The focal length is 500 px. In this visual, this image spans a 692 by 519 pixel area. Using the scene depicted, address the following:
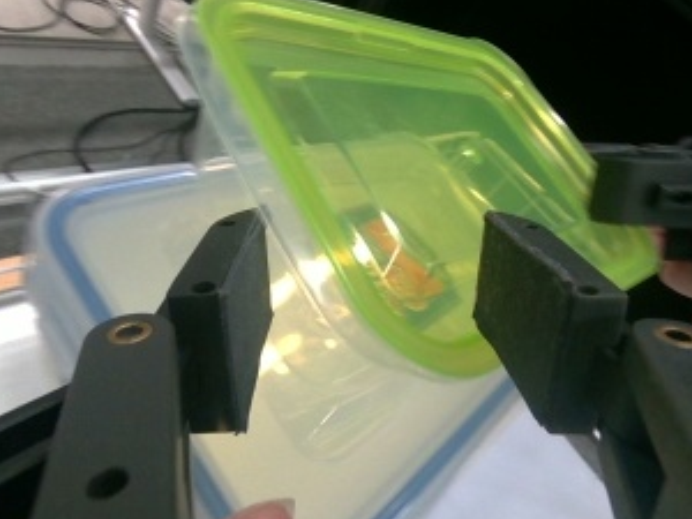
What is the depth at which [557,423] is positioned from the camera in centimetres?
8.3

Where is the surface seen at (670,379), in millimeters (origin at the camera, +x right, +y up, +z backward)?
(40, -15, -62)

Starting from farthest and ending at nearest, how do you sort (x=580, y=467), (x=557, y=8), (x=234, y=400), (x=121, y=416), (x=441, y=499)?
(x=557, y=8)
(x=580, y=467)
(x=441, y=499)
(x=234, y=400)
(x=121, y=416)

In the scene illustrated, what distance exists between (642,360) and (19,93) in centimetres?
171.1

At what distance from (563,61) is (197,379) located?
48.36 inches

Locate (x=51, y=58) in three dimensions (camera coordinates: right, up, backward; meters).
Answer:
(-0.918, 0.626, -1.547)

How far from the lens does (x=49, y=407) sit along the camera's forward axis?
72mm

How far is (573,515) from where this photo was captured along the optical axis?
51.4 cm

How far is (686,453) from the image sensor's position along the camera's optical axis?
0.05m

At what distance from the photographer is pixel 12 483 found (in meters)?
0.06

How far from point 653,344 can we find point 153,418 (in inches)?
2.61

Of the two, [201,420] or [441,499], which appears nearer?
[201,420]

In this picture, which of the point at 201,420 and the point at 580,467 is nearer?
the point at 201,420

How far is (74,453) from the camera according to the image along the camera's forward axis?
56 mm

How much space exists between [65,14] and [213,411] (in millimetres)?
2042

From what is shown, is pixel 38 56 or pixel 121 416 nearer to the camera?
pixel 121 416

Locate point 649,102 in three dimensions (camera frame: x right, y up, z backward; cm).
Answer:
(61.2, 31.6, -101.1)

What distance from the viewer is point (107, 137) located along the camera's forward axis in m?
1.45

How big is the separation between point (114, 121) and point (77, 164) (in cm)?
22.9

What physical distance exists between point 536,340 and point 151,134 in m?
1.64

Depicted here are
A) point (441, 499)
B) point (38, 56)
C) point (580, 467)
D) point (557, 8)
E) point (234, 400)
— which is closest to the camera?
point (234, 400)

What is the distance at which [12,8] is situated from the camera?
160.1cm

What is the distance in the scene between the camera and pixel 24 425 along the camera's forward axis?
70 mm
